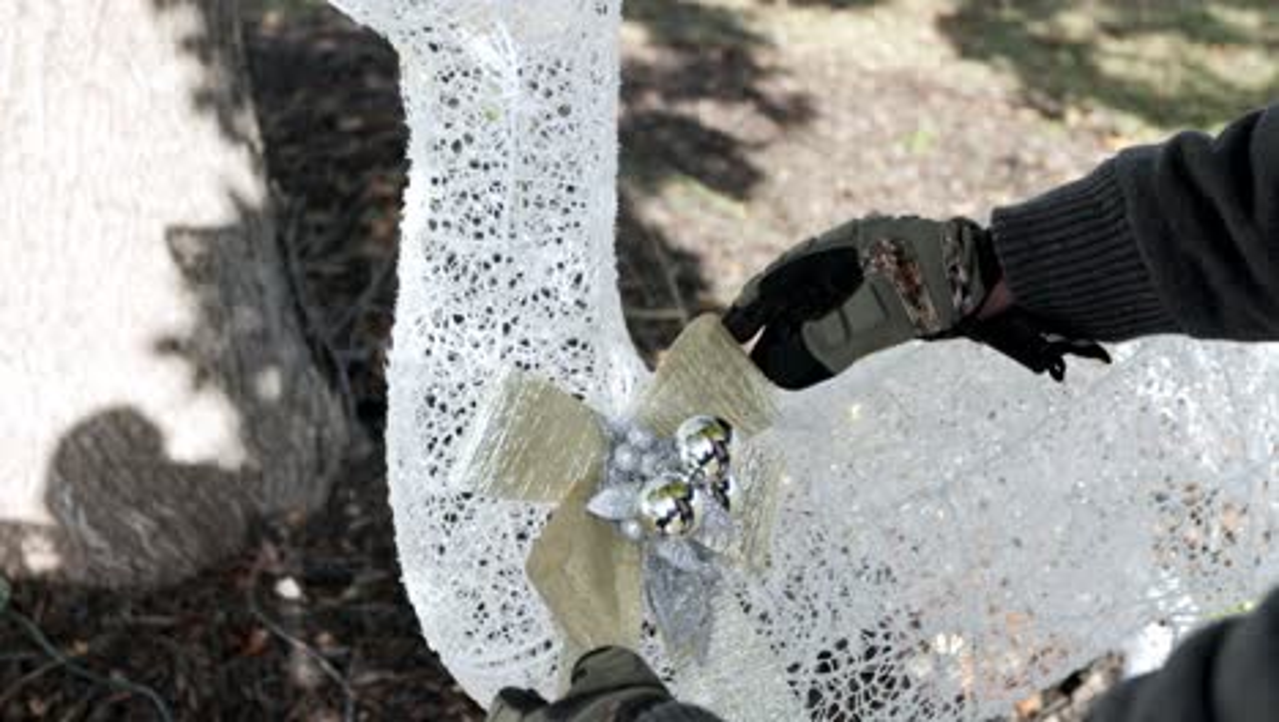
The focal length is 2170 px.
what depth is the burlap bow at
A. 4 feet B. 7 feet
A. 4 feet
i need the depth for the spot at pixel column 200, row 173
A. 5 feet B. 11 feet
A. 5 feet
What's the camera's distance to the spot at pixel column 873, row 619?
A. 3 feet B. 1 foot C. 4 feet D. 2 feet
C. 4 feet
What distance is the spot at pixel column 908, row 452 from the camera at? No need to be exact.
4 feet
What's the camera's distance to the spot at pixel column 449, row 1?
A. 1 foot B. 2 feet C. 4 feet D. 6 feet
C. 4 feet
